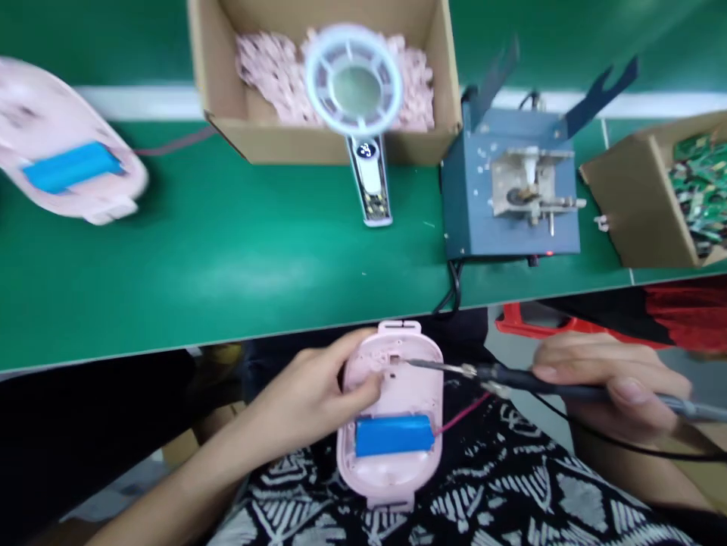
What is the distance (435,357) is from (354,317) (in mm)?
102

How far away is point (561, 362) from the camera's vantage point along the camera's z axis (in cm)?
14.7

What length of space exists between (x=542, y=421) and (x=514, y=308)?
2.580ft

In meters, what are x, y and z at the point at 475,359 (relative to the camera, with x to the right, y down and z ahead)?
(0.211, 0.217, 0.420)

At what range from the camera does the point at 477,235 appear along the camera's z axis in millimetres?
201

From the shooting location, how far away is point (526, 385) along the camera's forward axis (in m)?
0.153

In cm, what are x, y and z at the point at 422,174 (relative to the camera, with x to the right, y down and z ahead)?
(6.9, -15.1, 26.7)

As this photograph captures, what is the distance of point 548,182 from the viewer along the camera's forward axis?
7.65 inches

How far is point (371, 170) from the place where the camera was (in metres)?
0.193

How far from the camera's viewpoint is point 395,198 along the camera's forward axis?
0.264 metres

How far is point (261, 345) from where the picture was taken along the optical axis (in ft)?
1.355

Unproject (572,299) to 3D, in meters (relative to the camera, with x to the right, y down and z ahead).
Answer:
(0.571, 0.096, 0.572)

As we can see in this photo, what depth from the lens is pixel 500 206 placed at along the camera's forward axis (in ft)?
0.651

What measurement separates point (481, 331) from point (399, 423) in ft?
0.883

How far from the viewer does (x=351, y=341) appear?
0.702 feet

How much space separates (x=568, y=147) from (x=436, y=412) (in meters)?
0.363
